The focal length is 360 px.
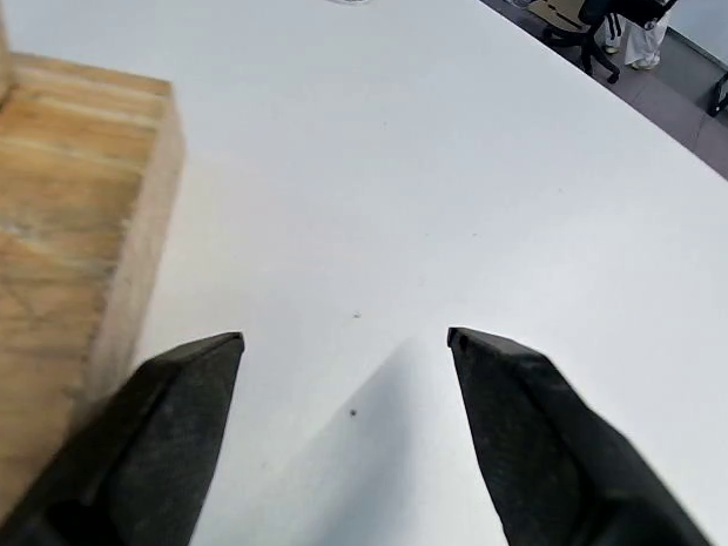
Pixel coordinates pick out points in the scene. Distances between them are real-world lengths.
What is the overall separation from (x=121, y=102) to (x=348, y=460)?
0.422ft

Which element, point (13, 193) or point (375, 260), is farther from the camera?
point (375, 260)

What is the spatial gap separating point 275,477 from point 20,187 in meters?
0.10

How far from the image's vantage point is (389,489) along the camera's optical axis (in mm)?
94

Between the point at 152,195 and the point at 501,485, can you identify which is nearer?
the point at 501,485

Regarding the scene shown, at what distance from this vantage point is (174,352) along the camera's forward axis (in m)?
0.07

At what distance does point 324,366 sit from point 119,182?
7.8cm

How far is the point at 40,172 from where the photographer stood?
96mm

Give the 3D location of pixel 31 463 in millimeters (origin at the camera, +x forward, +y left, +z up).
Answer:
(64, 64, -36)

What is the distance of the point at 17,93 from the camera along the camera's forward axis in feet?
0.35

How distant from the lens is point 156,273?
111mm

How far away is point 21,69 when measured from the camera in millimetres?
112

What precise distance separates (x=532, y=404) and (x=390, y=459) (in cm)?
5.3

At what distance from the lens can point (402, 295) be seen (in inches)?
5.09

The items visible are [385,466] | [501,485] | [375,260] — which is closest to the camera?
[501,485]

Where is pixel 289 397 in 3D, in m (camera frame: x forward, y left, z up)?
(0.101, 0.022, -0.036)

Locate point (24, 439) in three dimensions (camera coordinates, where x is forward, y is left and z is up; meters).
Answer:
(0.065, 0.066, -0.032)

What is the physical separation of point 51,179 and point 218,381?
2.87 inches

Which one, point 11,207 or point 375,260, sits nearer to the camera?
point 11,207

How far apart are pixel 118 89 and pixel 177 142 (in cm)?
2.1

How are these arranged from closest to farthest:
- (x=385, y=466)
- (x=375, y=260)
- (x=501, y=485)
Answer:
(x=501, y=485), (x=385, y=466), (x=375, y=260)

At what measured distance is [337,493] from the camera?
9.1cm

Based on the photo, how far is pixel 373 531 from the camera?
3.46 inches
